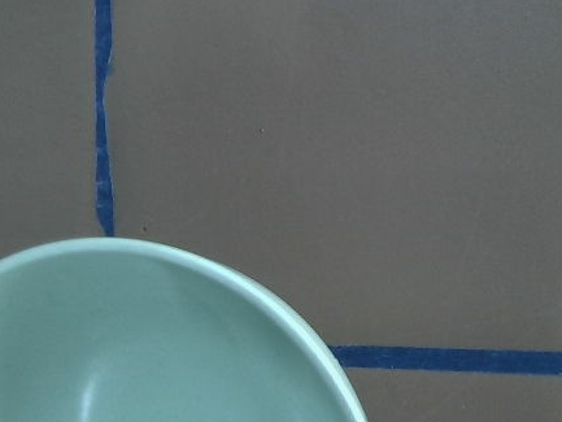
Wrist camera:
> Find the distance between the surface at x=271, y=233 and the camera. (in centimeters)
27.6
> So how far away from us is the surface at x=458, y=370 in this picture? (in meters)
0.253
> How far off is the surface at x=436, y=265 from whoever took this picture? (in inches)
10.0
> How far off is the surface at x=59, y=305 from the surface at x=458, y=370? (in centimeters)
16.0
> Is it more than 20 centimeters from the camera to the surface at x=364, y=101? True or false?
True.
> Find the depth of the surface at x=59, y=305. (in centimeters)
19.5
